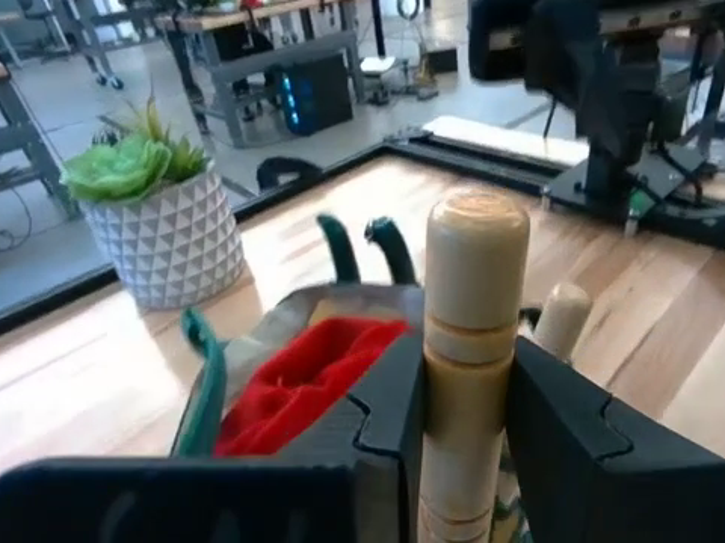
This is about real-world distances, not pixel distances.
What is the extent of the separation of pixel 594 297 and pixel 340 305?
0.29 meters

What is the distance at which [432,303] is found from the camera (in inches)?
3.49

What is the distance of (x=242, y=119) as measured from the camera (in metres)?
3.81

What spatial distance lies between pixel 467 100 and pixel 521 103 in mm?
445

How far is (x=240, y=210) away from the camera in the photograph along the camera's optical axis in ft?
2.25

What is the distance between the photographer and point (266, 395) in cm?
21.0

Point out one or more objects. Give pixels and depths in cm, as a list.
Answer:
- wooden-handled trowel (473,302): 8.3 cm

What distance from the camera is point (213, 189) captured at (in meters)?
0.52

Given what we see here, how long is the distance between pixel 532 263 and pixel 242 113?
3647 millimetres

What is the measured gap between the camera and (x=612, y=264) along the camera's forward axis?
0.48m

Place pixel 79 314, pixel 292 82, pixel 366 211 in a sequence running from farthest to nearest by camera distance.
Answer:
1. pixel 292 82
2. pixel 366 211
3. pixel 79 314

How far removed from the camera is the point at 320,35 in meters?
3.67

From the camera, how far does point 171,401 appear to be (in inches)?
16.87

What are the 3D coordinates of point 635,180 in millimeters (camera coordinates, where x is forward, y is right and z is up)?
(533, 314, 106)

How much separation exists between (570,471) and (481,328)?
28 millimetres

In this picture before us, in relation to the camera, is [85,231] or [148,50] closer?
[85,231]

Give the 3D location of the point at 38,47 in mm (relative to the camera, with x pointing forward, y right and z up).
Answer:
(4954, -3054, 2130)

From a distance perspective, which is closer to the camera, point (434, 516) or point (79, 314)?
point (434, 516)
